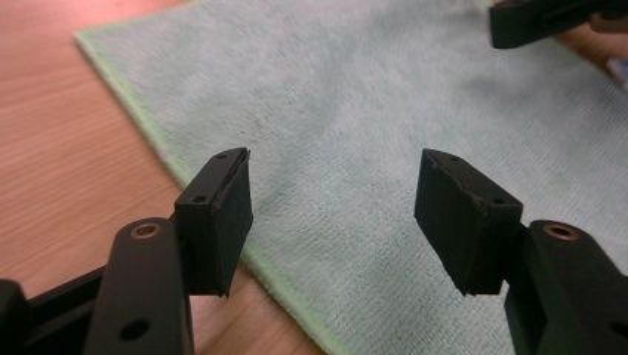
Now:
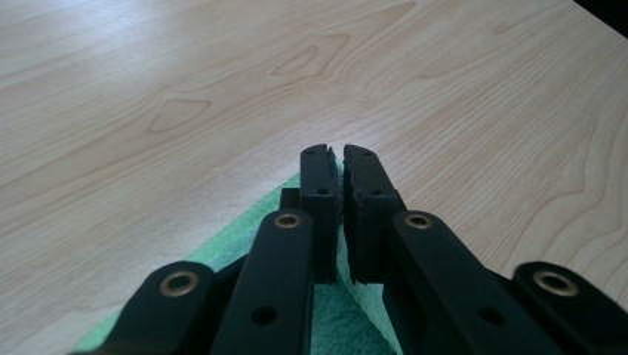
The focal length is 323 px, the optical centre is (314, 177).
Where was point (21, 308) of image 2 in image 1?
out of view
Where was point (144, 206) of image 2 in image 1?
out of view
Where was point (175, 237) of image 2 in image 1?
out of view
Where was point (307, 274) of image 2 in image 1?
on the gripper
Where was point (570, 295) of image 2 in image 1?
on the gripper
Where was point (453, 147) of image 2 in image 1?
out of view
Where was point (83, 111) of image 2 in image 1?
out of view
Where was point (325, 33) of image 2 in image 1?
out of view
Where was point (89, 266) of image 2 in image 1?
out of view
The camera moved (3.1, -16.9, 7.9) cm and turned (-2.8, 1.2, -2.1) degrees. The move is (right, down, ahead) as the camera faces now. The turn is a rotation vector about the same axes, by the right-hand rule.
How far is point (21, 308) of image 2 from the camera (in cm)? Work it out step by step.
In image 1: out of view, so can't triangulate
Estimated depth ~ 10.5 cm
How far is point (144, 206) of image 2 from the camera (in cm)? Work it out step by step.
In image 1: out of view, so can't triangulate
Estimated depth ~ 12.8 cm
